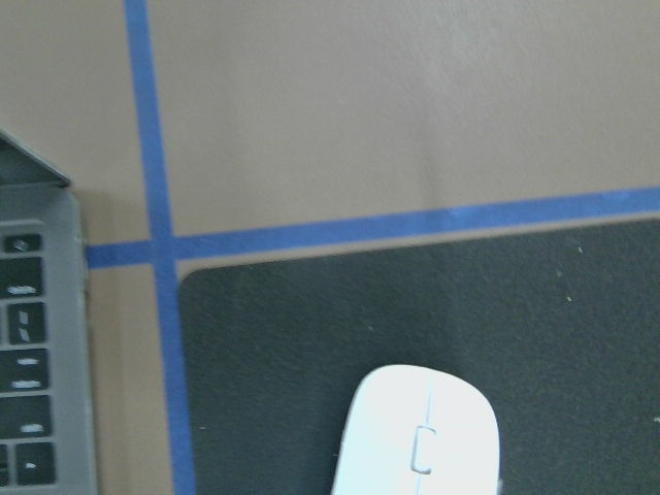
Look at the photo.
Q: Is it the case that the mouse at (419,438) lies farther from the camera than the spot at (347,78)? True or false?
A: false
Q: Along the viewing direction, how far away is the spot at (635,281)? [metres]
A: I'd estimate 0.194 metres.
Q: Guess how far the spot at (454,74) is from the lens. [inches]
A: It's 7.9 inches away.
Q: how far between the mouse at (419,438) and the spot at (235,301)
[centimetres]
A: I get 9.0 centimetres.
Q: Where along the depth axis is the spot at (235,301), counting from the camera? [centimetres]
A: Roughly 19.9 centimetres from the viewpoint.
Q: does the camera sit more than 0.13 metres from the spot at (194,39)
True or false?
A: true
